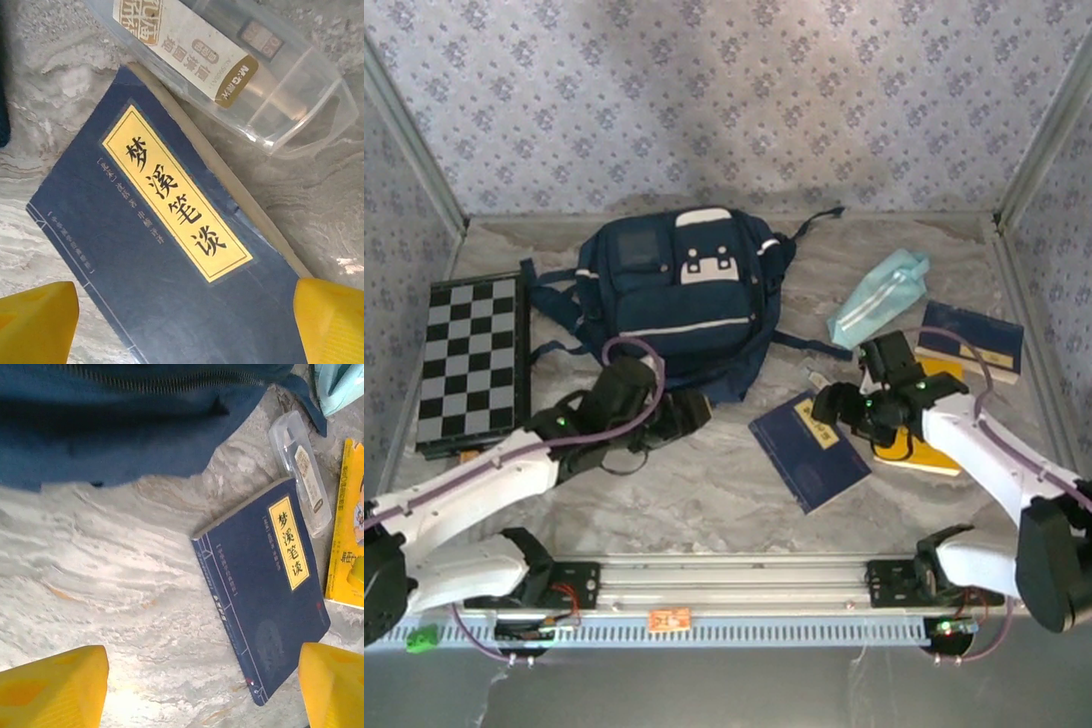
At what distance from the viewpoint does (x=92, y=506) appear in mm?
189

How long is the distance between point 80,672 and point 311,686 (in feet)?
0.203

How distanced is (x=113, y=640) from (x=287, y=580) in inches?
7.31

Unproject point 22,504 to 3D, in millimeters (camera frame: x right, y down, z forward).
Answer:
(-85, -22, 164)

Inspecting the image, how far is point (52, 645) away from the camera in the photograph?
177 mm

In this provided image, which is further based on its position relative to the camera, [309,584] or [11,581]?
[309,584]

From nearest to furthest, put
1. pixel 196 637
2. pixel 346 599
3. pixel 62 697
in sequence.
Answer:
pixel 62 697
pixel 196 637
pixel 346 599

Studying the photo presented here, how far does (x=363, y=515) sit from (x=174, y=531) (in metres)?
0.304

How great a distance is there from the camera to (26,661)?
168mm

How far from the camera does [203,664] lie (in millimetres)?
255

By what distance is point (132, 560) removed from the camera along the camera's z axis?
0.682 feet

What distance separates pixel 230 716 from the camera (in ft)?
0.925

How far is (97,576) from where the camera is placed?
0.632 feet

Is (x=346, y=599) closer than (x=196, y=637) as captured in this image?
No

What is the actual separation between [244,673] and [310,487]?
0.197 m

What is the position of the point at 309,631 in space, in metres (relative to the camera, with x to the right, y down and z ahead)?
(0.143, 0.096, 0.336)

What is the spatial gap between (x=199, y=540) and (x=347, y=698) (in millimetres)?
177

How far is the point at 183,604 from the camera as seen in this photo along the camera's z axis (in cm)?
23.9

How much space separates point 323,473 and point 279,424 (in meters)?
0.108

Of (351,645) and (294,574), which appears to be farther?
(351,645)

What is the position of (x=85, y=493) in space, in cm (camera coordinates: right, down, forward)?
(-5.8, -3.2, 18.6)

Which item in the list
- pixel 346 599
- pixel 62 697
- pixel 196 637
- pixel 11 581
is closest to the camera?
pixel 62 697

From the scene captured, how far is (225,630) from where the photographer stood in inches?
10.68
